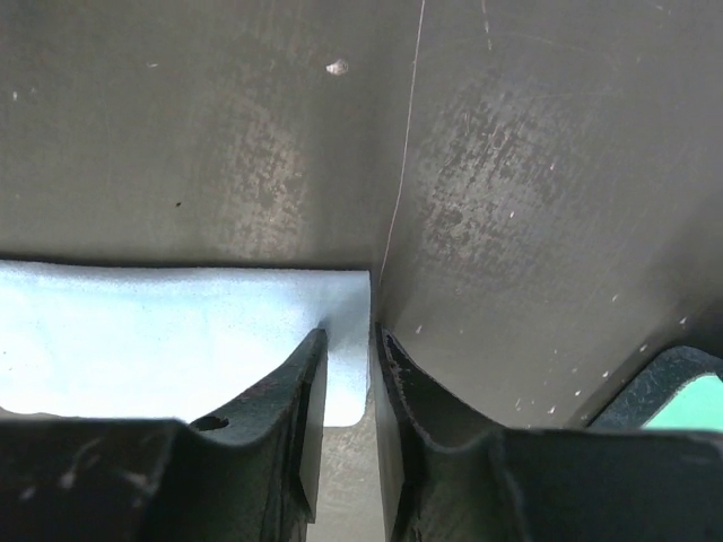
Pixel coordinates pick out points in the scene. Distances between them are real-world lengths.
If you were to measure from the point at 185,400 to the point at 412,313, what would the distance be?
93 millimetres

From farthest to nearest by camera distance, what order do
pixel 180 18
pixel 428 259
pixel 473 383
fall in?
1. pixel 473 383
2. pixel 428 259
3. pixel 180 18

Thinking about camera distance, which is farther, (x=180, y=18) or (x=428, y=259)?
(x=428, y=259)

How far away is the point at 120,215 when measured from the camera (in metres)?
0.132

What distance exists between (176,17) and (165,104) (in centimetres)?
2.1

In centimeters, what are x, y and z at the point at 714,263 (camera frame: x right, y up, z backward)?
(10.9, 0.3, -13.5)

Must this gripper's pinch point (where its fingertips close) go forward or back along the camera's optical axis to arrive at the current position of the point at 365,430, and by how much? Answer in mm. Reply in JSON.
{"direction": "forward", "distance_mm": 25}

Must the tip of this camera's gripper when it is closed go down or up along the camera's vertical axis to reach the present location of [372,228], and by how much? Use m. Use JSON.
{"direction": "up", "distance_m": 0.034}

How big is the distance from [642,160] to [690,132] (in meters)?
0.013

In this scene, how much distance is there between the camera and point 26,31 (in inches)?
4.28

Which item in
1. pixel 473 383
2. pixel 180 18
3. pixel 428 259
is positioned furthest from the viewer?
pixel 473 383

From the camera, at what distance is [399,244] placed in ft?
0.441

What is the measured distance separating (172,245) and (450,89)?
93 millimetres

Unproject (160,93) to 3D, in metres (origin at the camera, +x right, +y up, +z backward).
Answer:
(-0.052, 0.048, -0.115)

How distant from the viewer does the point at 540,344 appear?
152 mm

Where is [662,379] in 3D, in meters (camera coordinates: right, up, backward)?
(0.099, -0.035, -0.144)

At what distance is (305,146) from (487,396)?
11.0 cm

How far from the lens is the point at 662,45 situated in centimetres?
10.7

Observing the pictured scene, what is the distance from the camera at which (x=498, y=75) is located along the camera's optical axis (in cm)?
11.1

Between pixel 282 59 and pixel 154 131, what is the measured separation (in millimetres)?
41

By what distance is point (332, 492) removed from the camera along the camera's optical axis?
19.4 centimetres

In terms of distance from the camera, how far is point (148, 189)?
0.128 m

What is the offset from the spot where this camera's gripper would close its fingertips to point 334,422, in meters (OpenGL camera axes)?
(-0.006, -0.037, -0.020)

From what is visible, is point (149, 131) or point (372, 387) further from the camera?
point (372, 387)

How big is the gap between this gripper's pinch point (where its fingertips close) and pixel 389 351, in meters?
0.033

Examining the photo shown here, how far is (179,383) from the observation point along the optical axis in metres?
0.163

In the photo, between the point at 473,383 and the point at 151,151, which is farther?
the point at 473,383
